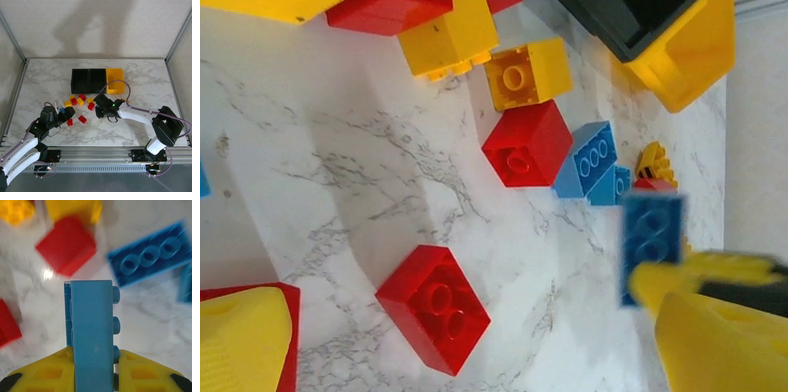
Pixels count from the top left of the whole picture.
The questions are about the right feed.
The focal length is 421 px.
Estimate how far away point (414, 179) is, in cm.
19.8
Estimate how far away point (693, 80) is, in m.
0.40
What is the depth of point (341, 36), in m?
0.17
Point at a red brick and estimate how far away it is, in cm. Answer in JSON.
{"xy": [433, 305], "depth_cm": 17.8}
